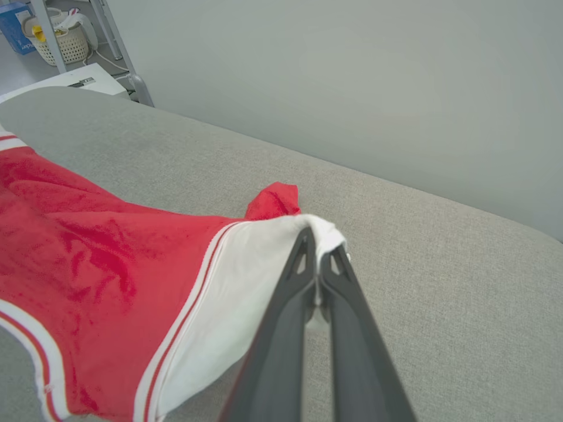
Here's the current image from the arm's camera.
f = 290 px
Operator: So how far away from us is the point at [362, 210] in this picture?
Robot: 38.4 centimetres.
Operator: Find the distance between the point at [251, 132] and the point at [77, 28].
Robot: 111.0 centimetres.
Operator: At what distance from the camera does the point at [251, 132] appear?
Robot: 72.1 centimetres.
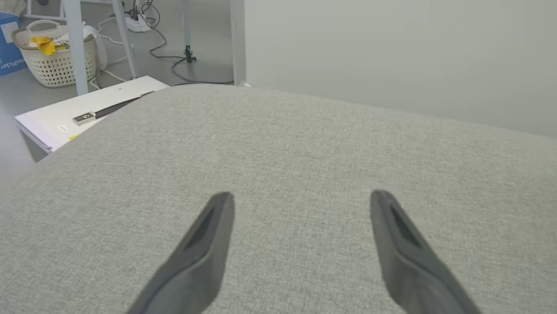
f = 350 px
Operator: So how far away from us is the point at [31, 282] in this picture?
Robot: 19.2 centimetres.
Operator: Find the distance between the point at [528, 222] and the point at [145, 30].
Robot: 181.6 centimetres.
Operator: At what distance from the camera does the point at [145, 30] appear?
Robot: 171.2 centimetres.
